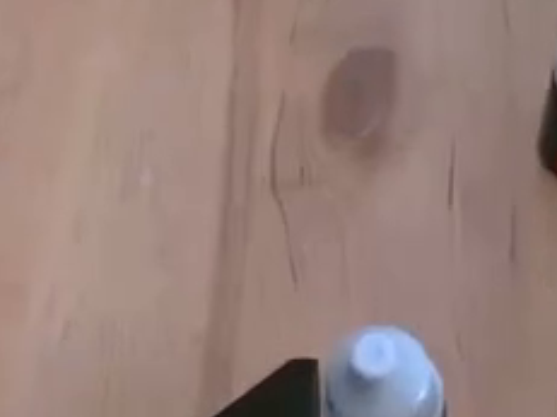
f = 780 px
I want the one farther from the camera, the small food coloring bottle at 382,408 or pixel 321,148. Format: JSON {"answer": "pixel 321,148"}
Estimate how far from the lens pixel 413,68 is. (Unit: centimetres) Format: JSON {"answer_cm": 18}
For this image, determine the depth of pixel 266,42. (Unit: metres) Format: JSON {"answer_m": 0.19}
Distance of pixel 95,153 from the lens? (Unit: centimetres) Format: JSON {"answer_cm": 18}
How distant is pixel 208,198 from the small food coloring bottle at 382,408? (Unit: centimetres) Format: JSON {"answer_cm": 8}
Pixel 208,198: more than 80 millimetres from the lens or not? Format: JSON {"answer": true}
